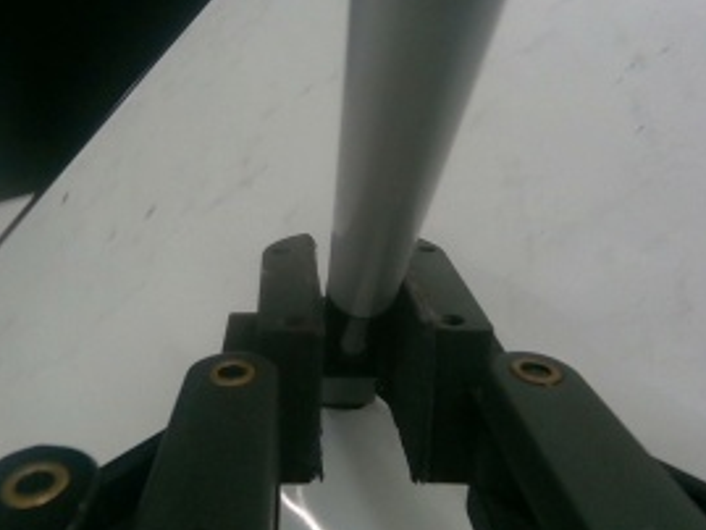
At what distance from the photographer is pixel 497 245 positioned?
119 mm

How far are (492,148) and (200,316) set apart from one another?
80mm

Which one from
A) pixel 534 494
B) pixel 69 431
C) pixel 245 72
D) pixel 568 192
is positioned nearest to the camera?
pixel 534 494

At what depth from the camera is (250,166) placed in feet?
0.510

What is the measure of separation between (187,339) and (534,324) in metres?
0.080

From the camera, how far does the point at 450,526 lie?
0.095m

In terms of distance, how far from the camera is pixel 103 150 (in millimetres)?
186

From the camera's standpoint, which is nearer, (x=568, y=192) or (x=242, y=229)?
(x=568, y=192)

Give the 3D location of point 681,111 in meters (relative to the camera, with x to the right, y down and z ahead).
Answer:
(0.064, -0.030, 0.117)

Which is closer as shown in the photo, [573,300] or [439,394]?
[439,394]

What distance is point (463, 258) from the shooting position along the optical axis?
0.121m

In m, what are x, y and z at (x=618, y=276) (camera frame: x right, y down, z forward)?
(0.048, 0.002, 0.108)

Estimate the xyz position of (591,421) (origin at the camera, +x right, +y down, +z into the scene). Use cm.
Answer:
(2.5, 1.7, 6.4)

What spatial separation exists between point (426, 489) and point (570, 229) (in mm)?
56

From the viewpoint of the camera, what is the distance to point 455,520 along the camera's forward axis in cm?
9.4

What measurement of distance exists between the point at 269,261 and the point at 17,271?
123mm

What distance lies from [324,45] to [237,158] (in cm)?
4.2

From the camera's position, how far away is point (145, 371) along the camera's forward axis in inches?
5.48

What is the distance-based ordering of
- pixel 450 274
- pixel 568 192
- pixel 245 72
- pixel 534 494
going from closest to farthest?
pixel 534 494
pixel 450 274
pixel 568 192
pixel 245 72

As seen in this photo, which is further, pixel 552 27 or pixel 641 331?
pixel 552 27

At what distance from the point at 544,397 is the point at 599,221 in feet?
0.188

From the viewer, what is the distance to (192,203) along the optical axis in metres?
0.158

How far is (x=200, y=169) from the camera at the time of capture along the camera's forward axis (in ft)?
0.535
